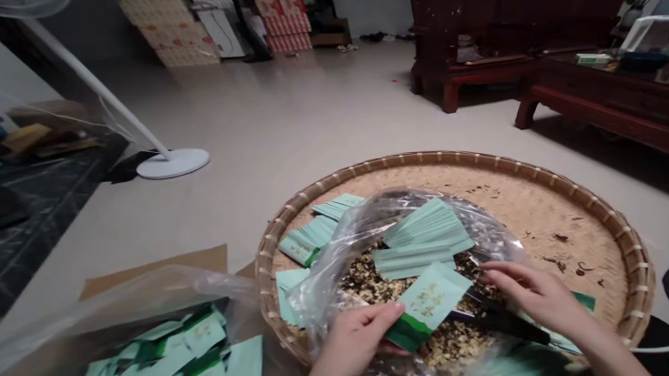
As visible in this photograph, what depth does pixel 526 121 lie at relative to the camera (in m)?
1.539

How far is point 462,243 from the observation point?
39.7 centimetres

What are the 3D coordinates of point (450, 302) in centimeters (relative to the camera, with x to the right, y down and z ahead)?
(12.8, 16.9, 29.1)

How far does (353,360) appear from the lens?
268mm

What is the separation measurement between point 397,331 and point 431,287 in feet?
0.229

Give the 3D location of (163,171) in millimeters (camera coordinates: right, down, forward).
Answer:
(-886, -117, 1873)

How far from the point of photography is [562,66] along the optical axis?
1258 mm

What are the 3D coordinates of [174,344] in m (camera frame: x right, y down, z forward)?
(-0.279, 0.387, 0.626)

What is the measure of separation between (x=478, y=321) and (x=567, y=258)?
25.3cm

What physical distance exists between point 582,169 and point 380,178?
53.07 inches

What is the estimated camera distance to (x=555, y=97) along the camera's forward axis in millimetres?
1268

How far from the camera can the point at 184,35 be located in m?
4.101

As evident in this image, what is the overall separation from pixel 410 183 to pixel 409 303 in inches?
19.94

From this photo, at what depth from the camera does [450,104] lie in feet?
5.991

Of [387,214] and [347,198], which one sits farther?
[347,198]

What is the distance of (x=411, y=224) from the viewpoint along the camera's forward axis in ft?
1.406

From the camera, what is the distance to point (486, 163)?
679mm

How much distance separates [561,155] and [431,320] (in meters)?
1.743

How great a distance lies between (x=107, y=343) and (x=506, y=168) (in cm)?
98.6
